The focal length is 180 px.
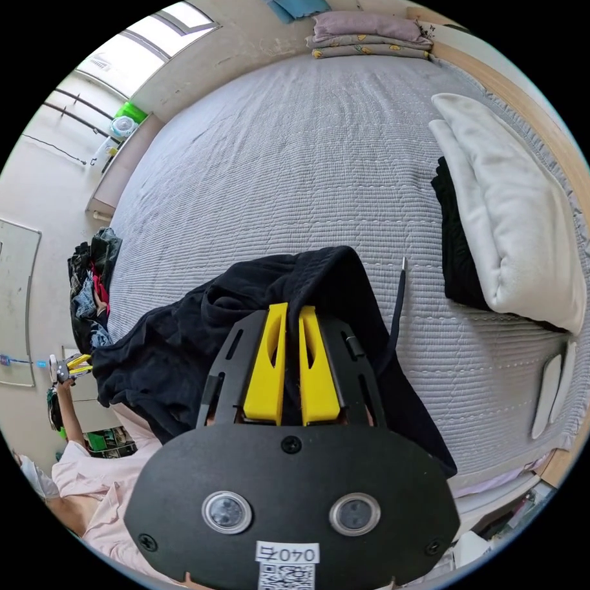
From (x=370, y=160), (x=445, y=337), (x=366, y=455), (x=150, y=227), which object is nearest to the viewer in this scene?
(x=366, y=455)

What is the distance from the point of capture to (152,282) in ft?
1.448

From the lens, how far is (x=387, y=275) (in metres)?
0.230

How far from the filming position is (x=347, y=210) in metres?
0.269

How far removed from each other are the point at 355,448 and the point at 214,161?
2.292 ft

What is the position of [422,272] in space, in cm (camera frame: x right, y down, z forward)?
(17.7, -3.3, 21.3)

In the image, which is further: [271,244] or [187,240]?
[187,240]

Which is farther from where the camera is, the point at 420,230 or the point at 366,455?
the point at 420,230

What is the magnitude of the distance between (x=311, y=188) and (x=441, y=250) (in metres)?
0.244

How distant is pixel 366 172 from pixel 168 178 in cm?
80.6

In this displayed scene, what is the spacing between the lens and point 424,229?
0.720 ft

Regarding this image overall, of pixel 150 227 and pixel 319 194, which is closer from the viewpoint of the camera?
pixel 319 194

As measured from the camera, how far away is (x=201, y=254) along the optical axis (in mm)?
370

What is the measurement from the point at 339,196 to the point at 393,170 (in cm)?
11.8

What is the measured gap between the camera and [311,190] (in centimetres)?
30.2

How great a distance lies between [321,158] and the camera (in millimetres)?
312

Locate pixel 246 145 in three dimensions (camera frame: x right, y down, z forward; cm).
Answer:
(-14.3, -44.6, 42.1)

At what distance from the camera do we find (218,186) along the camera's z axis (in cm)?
41.4

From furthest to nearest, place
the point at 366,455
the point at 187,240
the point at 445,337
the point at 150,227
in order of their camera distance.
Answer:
the point at 150,227
the point at 187,240
the point at 445,337
the point at 366,455

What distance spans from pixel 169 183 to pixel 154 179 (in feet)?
1.054

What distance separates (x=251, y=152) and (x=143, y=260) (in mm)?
498

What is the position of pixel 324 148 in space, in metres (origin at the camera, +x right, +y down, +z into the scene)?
(0.062, -0.315, 0.315)

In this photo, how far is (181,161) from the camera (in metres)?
0.586
